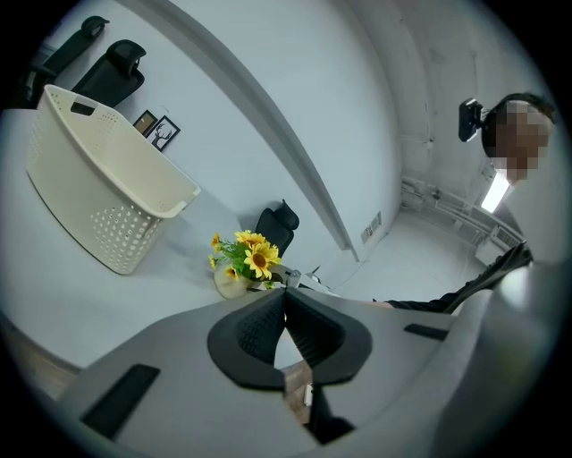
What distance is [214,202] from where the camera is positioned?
2.671 feet

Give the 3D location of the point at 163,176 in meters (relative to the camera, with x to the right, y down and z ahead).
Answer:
(-0.308, -0.122, 0.263)

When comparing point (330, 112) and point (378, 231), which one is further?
point (378, 231)

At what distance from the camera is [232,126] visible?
73.2 cm

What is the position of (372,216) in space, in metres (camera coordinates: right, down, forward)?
(1.269, -0.126, 1.757)

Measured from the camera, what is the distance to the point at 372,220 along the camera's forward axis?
181.4 cm

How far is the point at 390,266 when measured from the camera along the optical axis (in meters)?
1.912

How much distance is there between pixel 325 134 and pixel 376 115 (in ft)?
2.594

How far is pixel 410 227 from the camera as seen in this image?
2.011 m

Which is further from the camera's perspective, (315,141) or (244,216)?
(244,216)

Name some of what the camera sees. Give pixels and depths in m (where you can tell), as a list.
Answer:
- flowers [250,255]: 0.285 m
- basket [97,196]

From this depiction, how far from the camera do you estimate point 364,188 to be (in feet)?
4.544

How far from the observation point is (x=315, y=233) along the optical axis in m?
1.544

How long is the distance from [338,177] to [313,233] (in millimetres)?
681

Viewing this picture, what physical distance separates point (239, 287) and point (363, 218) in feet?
5.911

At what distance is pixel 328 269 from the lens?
6.894ft

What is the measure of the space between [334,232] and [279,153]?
1.216m

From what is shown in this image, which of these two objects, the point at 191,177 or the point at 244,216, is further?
the point at 244,216
